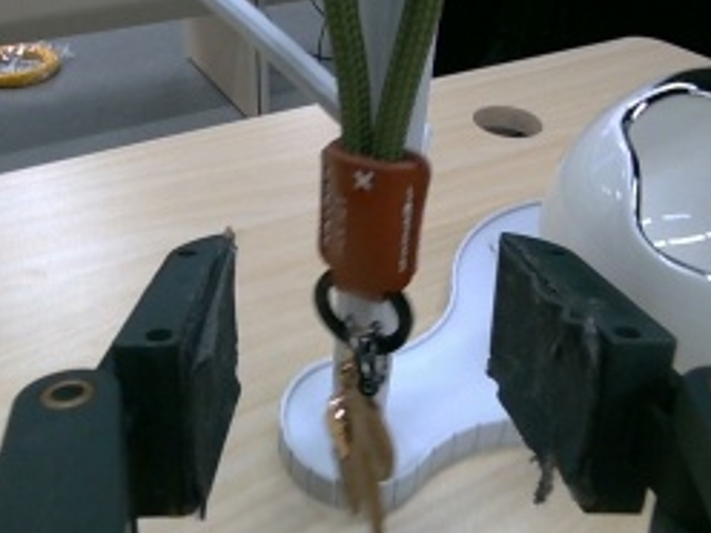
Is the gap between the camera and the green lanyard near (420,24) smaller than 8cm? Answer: No.
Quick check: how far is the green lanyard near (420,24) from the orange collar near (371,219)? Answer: Roughly 3.9cm.
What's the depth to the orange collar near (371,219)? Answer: Roughly 13.0cm.
